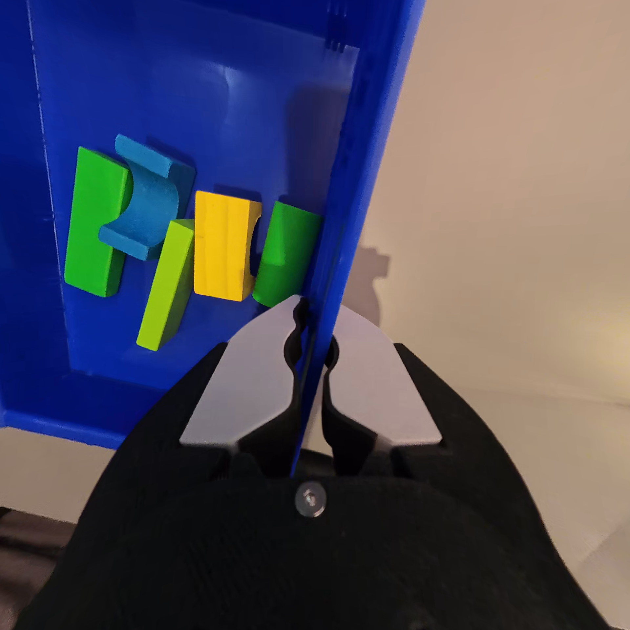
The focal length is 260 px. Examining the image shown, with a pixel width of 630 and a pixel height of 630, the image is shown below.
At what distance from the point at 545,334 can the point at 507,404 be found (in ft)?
0.212

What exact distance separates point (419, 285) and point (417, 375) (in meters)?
0.121

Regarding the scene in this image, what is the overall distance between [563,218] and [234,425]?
0.224m

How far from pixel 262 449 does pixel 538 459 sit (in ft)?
0.944

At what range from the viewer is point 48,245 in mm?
180

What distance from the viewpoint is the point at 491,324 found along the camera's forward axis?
7.70 inches

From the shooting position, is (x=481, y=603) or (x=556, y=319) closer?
(x=481, y=603)

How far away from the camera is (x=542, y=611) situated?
3.8 cm

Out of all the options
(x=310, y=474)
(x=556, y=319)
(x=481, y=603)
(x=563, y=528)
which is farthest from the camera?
(x=563, y=528)

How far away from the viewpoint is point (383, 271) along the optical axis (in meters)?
0.186

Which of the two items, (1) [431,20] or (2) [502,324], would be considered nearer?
(1) [431,20]

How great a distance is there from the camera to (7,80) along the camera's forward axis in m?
0.142

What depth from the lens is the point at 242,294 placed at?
6.44 inches

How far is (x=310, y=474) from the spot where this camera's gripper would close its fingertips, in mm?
179

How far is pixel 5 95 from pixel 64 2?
59 millimetres

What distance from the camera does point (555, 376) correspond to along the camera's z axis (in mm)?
207

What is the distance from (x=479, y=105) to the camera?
5.94 inches

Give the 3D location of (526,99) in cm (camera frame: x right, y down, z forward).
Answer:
(11.9, -12.2, 14.9)

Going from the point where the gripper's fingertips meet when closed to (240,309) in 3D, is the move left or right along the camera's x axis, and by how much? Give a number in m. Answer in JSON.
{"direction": "left", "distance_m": 0.054}

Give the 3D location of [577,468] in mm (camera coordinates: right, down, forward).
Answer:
(236, 138, 238)

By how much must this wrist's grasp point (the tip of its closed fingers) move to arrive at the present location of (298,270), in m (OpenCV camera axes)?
(-0.009, -0.020, 0.014)

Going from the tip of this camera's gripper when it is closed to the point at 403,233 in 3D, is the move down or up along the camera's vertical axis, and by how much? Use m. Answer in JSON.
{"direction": "up", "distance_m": 0.048}

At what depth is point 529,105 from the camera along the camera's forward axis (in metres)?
0.150

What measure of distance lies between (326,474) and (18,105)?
333 millimetres

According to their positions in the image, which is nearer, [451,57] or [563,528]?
[451,57]

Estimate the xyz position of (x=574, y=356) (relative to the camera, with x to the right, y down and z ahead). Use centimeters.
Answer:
(19.7, 3.1, 20.1)

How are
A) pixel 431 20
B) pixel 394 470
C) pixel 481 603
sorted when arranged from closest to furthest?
pixel 481 603
pixel 394 470
pixel 431 20
